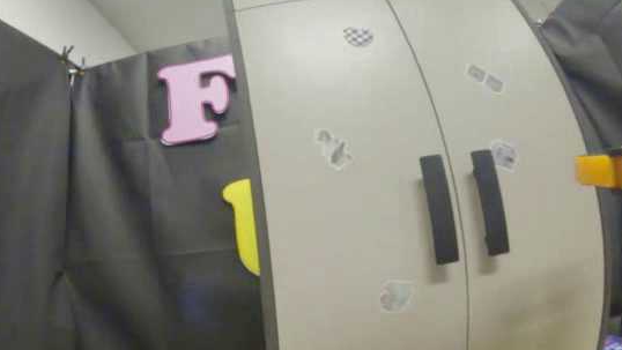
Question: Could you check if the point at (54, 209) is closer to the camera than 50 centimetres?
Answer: no

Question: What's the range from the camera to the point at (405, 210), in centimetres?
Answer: 49.2 centimetres

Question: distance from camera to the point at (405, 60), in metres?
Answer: 0.551 metres

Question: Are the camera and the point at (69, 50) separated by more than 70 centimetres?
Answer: yes

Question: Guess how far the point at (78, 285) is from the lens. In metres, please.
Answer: 0.981 metres

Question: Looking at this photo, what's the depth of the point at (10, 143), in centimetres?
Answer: 81.6 centimetres

